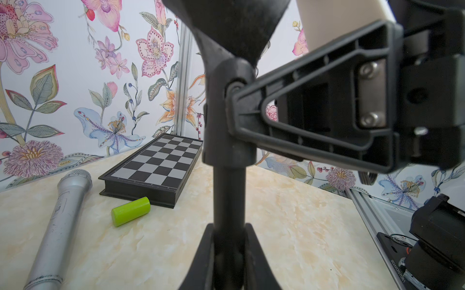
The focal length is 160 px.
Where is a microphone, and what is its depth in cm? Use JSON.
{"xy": [60, 221], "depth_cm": 23.9}
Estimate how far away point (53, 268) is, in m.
0.193
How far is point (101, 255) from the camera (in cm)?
24.1
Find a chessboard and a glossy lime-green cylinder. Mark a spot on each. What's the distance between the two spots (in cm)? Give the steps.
Chessboard: at (161, 166), depth ~ 41.6 cm
Glossy lime-green cylinder: at (130, 210), depth ~ 29.0 cm
Offset across the image ~ 5.7 cm
Depth offset = 41.6 - 29.0 = 12.6 cm
Straight-line distance = sqrt(offset across the image**2 + depth offset**2) = sqrt(5.7**2 + 12.6**2) = 13.8 cm
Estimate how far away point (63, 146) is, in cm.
40.3
